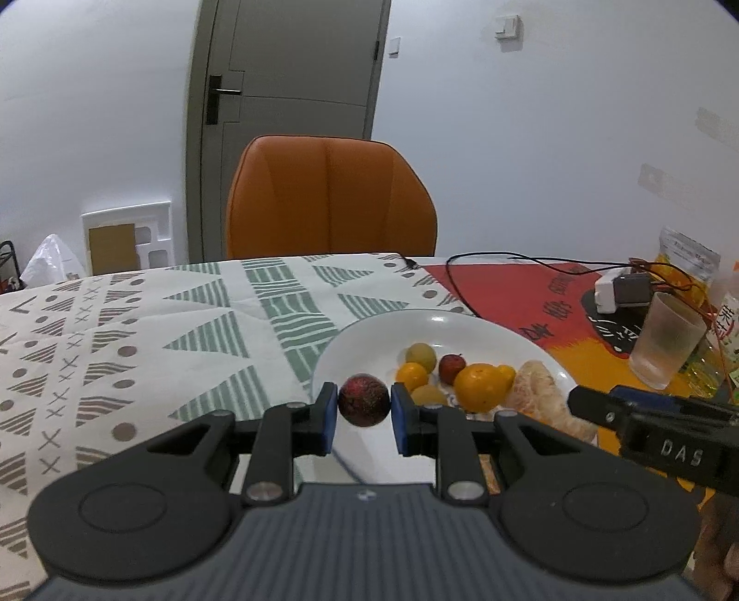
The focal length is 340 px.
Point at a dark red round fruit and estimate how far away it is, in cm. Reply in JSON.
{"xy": [364, 400], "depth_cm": 13.2}
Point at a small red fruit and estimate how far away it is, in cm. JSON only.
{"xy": [451, 368], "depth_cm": 26.5}
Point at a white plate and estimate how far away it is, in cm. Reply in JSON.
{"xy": [370, 338], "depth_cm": 27.2}
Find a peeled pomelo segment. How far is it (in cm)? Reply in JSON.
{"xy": [538, 395], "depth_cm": 22.5}
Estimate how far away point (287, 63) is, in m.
1.24
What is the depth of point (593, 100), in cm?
57.2
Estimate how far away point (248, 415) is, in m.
0.22
